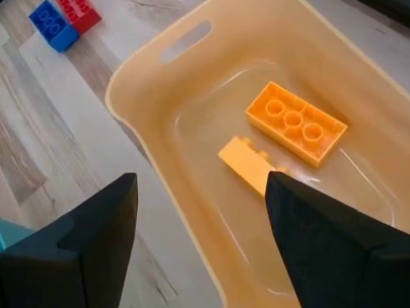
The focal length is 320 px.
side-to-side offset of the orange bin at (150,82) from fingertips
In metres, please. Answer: 0.028 m left
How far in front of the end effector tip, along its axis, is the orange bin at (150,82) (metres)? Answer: 0.147 m
